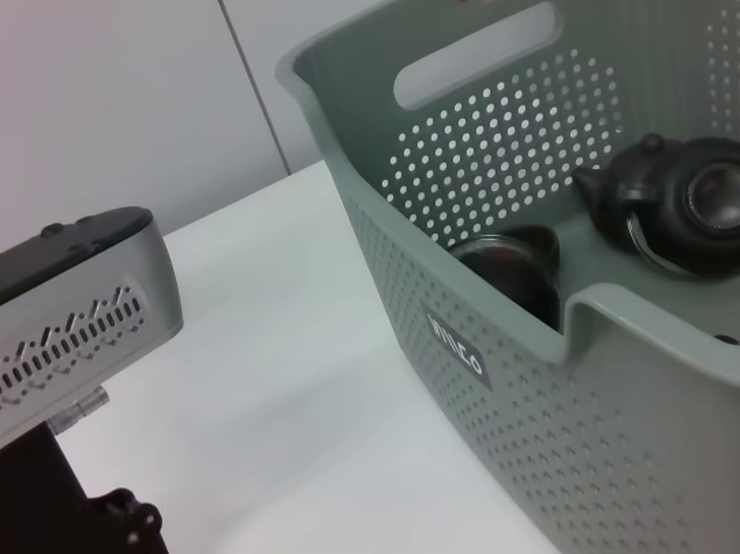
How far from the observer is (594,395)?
0.812ft

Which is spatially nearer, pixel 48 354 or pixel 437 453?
pixel 48 354

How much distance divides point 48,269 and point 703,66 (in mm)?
404

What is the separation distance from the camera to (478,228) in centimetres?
54.0

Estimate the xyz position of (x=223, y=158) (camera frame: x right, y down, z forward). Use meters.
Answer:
(-0.136, -0.110, 0.765)

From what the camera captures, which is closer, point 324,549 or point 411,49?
point 324,549

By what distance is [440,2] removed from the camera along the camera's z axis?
46.9 cm

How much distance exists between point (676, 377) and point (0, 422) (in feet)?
0.66

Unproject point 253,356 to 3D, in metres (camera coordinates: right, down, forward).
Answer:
(-0.078, 0.053, 0.553)

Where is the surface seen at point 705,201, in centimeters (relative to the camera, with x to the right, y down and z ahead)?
(18.3, -4.1, 45.4)

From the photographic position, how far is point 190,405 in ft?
1.74

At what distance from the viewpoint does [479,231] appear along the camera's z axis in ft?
1.77

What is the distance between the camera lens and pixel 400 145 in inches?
19.23

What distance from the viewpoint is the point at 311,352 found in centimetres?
53.8

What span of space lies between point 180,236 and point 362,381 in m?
0.31

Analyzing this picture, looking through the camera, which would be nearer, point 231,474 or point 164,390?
point 231,474

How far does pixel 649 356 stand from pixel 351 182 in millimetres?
196

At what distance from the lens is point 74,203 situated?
732 millimetres

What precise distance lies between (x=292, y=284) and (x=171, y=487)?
0.19 metres

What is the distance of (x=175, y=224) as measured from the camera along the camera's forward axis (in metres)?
0.78

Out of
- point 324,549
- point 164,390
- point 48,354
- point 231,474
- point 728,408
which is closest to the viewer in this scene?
point 728,408

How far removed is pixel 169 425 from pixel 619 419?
13.65 inches

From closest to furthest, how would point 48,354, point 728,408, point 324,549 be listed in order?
1. point 728,408
2. point 48,354
3. point 324,549
